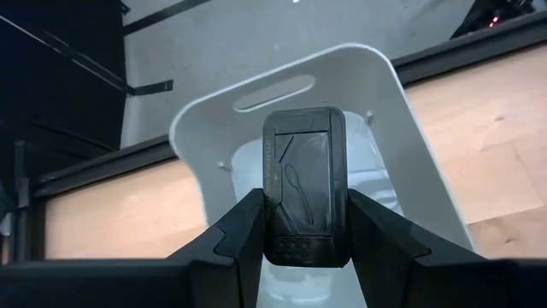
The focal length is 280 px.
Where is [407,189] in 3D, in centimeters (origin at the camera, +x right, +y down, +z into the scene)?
(8.7, 2.2, 18.1)

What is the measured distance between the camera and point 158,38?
4.655 feet

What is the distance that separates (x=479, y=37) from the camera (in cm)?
20.2

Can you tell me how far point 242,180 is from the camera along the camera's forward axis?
0.236 meters

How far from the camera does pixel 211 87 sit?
4.143 feet

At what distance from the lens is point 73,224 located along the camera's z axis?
0.883 feet

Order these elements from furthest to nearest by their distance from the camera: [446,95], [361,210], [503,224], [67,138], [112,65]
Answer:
[112,65] > [67,138] > [446,95] > [503,224] > [361,210]

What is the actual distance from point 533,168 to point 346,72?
15.0 cm

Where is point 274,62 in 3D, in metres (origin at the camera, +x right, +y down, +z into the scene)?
(-0.004, -0.410, 1.211)

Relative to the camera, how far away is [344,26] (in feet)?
3.847

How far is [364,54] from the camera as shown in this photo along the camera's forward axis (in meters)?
0.156

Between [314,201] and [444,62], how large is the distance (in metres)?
0.181

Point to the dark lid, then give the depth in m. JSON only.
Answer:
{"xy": [304, 171], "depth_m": 0.098}

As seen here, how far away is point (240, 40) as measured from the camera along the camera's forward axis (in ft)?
4.232

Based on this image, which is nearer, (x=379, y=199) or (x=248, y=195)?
(x=248, y=195)

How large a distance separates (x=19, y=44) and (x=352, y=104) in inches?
46.87

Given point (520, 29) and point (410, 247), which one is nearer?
point (410, 247)

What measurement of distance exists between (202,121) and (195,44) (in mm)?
1325
